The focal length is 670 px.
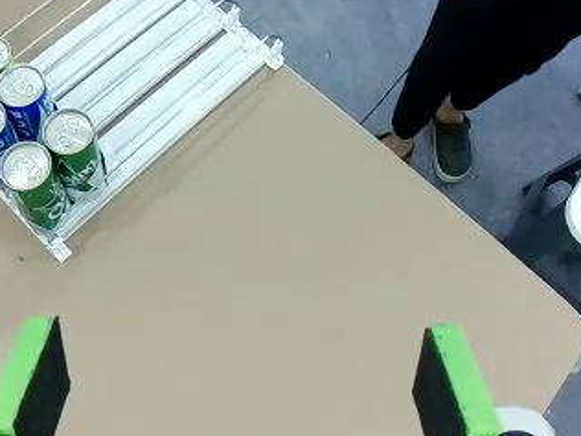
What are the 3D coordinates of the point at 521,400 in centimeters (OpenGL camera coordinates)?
(27.4, -21.8, -73.6)

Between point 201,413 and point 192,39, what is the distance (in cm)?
46.3

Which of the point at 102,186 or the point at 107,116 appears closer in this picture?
the point at 102,186

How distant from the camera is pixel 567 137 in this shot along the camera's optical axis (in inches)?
76.52

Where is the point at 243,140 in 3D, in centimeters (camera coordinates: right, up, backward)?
(-5.6, 9.3, -79.4)

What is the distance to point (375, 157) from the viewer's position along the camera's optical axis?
0.813 meters

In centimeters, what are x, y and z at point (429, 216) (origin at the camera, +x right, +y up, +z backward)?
(16.9, 0.1, -79.8)

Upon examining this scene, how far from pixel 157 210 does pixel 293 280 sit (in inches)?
6.85

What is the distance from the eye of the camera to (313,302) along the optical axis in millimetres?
740

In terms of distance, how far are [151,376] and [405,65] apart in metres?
1.485

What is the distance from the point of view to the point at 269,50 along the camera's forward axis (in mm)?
831

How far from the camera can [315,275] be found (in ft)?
2.463

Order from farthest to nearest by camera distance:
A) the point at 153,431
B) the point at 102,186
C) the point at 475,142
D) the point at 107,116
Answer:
the point at 475,142
the point at 107,116
the point at 102,186
the point at 153,431

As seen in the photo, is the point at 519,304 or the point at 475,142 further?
the point at 475,142

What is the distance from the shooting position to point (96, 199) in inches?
28.92

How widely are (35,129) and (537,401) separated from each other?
2.135 feet

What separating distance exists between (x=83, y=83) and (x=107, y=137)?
0.083 m

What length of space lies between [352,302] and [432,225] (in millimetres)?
142

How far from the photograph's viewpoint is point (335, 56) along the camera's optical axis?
1.912m

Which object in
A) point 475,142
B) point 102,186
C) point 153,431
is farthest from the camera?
point 475,142

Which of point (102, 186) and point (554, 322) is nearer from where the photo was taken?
point (102, 186)

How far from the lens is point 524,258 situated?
5.454ft

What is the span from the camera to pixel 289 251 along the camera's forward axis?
2.481 feet
